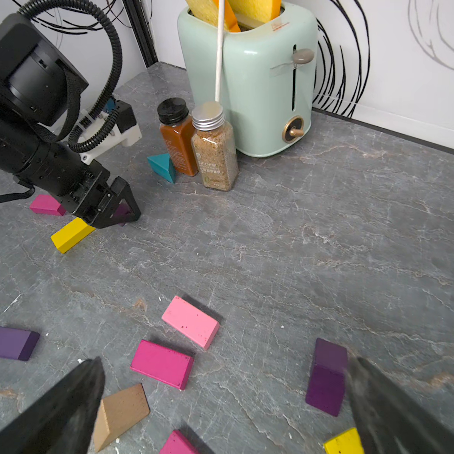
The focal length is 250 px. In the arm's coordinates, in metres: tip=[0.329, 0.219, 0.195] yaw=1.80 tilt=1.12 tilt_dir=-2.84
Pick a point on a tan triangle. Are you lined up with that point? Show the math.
Tan triangle: pixel (120, 413)
Going straight down, the gripper lands at: (257, 409)
Error right in the picture ≈ -0.126 m
Error up in the picture ≈ -0.004 m
Picture right, in the arm's axes = (cos(yaw), sin(yaw)) = (cos(1.80), sin(1.80)) = (-0.227, 0.974)
Picture up, in the arm's axes = (-sin(yaw), cos(yaw)) = (-0.974, -0.227)
Move = error right · picture right + error up · picture up = -0.126 · (-0.227, 0.974) + (-0.004) · (-0.974, -0.227) = (0.032, -0.122) m
New position = tip + move = (0.329, 0.219) + (0.032, -0.122) = (0.361, 0.097) m
Distance to move = √(0.032² + (-0.122)²) = 0.126 m
Lined up (within 0.02 m)? 0.126 ≥ 0.02, so no
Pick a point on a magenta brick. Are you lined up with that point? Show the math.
Magenta brick: pixel (161, 363)
Going straight down, the gripper lands at: (257, 409)
Error right in the picture ≈ -0.094 m
Error up in the picture ≈ 0.035 m
Picture right, in the arm's axes = (cos(yaw), sin(yaw)) = (cos(1.80), sin(1.80)) = (-0.227, 0.974)
Picture up, in the arm's axes = (-sin(yaw), cos(yaw)) = (-0.974, -0.227)
Move = error right · picture right + error up · picture up = -0.094 · (-0.227, 0.974) + 0.035 · (-0.974, -0.227) = (-0.013, -0.100) m
New position = tip + move = (0.329, 0.219) + (-0.013, -0.100) = (0.316, 0.119) m
Distance to move = √((-0.013)² + (-0.100)²) = 0.101 m
Lined up (within 0.02 m)? 0.101 ≥ 0.02, so no
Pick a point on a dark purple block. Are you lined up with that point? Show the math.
Dark purple block: pixel (325, 377)
Going straight down, the gripper lands at: (257, 409)
Error right in the picture ≈ 0.063 m
Error up in the picture ≈ 0.020 m
Picture right, in the arm's axes = (cos(yaw), sin(yaw)) = (cos(1.80), sin(1.80)) = (-0.227, 0.974)
Picture up, in the arm's axes = (-sin(yaw), cos(yaw)) = (-0.974, -0.227)
Move = error right · picture right + error up · picture up = 0.063 · (-0.227, 0.974) + 0.020 · (-0.974, -0.227) = (-0.034, 0.057) m
New position = tip + move = (0.329, 0.219) + (-0.034, 0.057) = (0.295, 0.276) m
Distance to move = √((-0.034)² + 0.057²) = 0.066 m
Lined up (within 0.02 m)? 0.066 ≥ 0.02, so no
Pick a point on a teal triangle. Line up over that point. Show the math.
Teal triangle: pixel (161, 167)
Going straight down, the gripper lands at: (257, 409)
Error right in the picture ≈ -0.130 m
Error up in the picture ≈ 0.300 m
Picture right, in the arm's axes = (cos(yaw), sin(yaw)) = (cos(1.80), sin(1.80)) = (-0.227, 0.974)
Picture up, in the arm's axes = (-sin(yaw), cos(yaw)) = (-0.974, -0.227)
Move = error right · picture right + error up · picture up = -0.130 · (-0.227, 0.974) + 0.300 · (-0.974, -0.227) = (-0.263, -0.195) m
New position = tip + move = (0.329, 0.219) + (-0.263, -0.195) = (0.066, 0.024) m
Distance to move = √((-0.263)² + (-0.195)²) = 0.327 m
Lined up already (within 0.02 m)? 0.327 ≥ 0.02, so no
